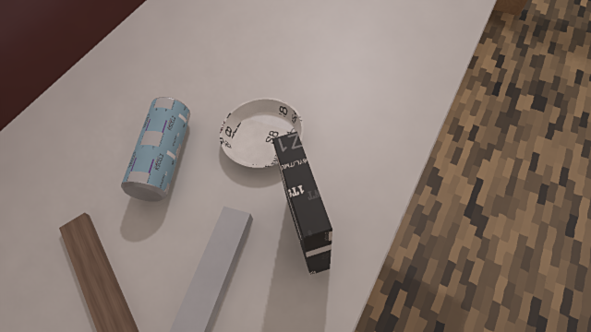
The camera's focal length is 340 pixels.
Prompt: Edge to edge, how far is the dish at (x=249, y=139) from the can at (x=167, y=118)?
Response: 2 inches

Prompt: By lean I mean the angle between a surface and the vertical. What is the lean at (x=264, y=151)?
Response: 90°

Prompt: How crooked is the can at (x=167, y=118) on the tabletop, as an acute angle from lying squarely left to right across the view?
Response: 85°

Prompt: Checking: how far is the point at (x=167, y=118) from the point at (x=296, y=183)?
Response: 10 inches

